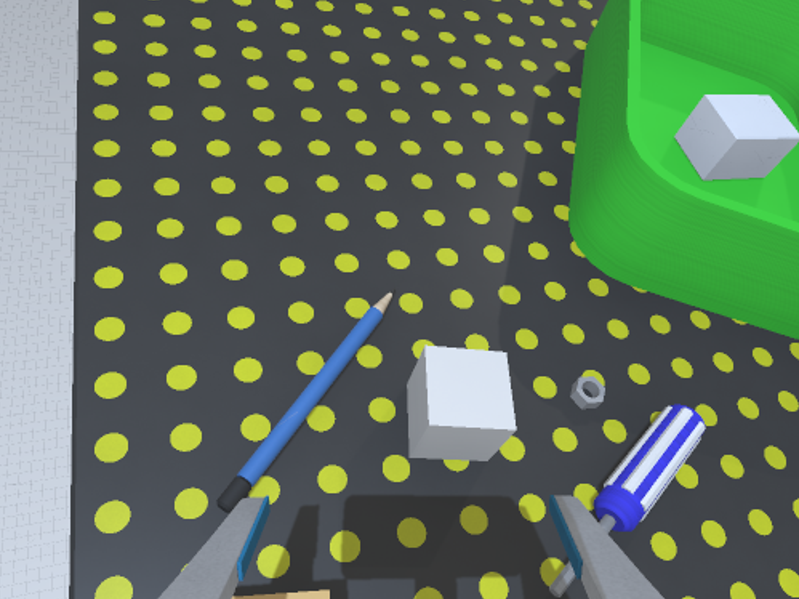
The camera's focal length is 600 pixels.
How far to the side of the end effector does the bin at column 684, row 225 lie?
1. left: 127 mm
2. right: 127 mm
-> 2.
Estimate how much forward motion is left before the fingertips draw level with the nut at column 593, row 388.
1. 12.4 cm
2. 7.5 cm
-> 1.
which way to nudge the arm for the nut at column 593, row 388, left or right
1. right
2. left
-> 1.
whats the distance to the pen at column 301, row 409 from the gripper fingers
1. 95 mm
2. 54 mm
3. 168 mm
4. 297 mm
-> 1.
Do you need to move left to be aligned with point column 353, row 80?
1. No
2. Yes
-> 2.
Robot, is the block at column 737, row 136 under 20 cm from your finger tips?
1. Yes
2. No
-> 2.
